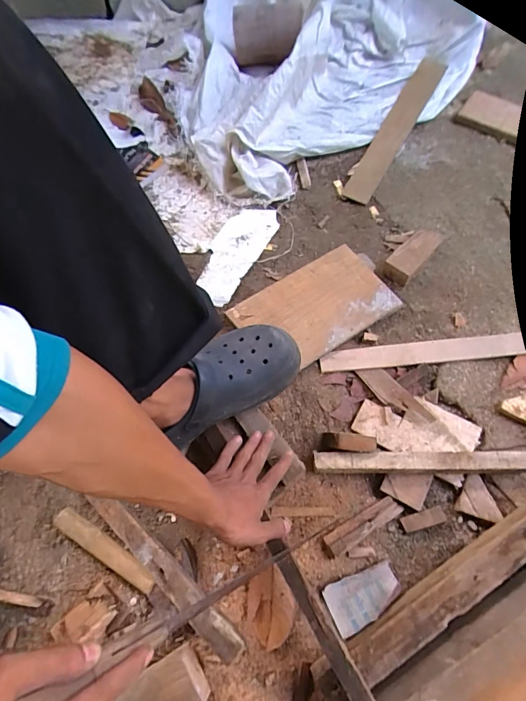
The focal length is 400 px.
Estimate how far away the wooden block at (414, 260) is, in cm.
74.4
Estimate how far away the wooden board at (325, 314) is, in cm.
72.0
